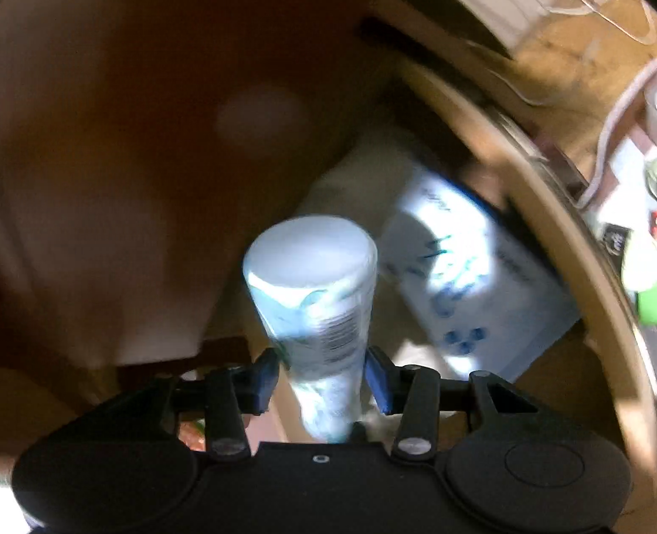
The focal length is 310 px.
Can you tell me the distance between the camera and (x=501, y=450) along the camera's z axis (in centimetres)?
5.1

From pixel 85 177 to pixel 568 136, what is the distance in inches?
22.03

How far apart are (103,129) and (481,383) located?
0.189 m

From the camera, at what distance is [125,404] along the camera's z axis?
0.225 ft

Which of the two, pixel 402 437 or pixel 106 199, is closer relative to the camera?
pixel 402 437

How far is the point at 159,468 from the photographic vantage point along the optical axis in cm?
4.5

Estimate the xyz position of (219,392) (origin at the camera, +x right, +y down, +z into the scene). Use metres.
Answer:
(-0.030, 0.035, 0.081)

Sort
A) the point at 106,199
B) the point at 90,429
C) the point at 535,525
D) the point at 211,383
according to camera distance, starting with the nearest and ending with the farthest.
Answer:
the point at 535,525 → the point at 90,429 → the point at 211,383 → the point at 106,199

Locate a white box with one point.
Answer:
(475, 278)

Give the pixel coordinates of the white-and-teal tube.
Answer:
[317, 294]

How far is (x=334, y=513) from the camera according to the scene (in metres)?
0.041

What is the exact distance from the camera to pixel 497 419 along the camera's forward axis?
6.3 cm

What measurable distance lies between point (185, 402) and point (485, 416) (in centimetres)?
8.3

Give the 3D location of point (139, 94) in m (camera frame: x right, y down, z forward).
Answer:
(-0.087, -0.082, 0.116)

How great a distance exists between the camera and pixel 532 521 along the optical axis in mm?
31

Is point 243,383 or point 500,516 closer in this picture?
point 500,516

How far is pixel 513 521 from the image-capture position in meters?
0.033

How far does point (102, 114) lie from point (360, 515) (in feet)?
0.575

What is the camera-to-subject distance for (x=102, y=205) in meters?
0.153
